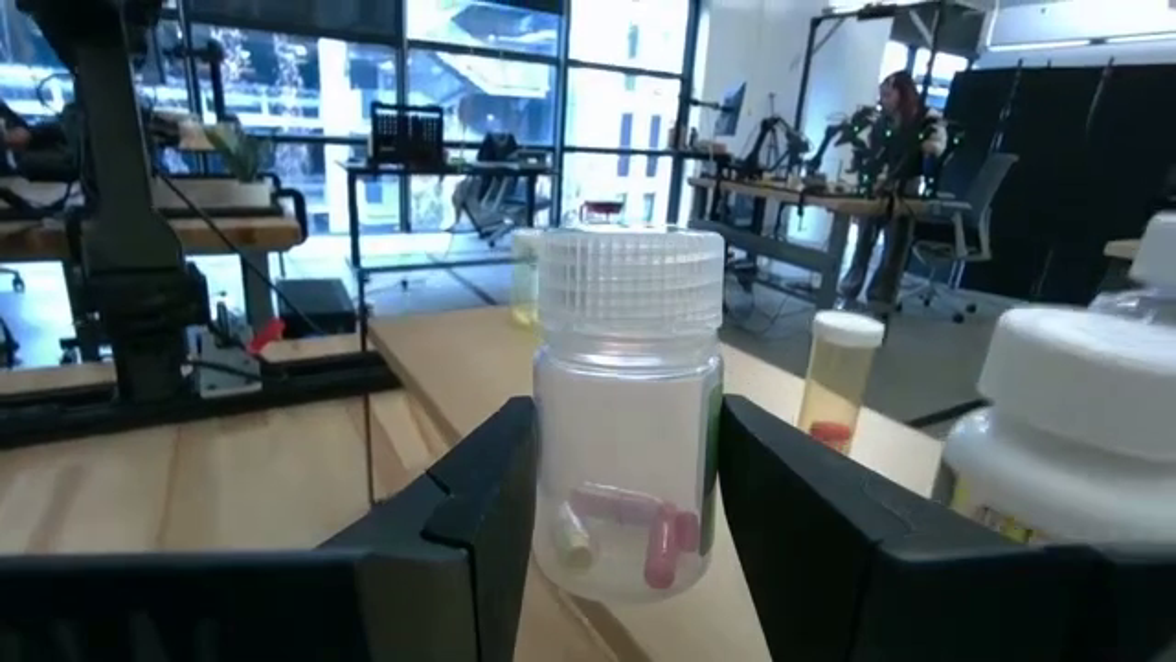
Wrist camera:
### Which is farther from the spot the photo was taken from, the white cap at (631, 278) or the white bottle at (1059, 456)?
The white bottle

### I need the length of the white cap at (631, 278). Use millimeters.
29 mm

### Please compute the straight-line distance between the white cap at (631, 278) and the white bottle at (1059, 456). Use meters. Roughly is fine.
0.09 m

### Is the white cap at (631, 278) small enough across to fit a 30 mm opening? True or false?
True

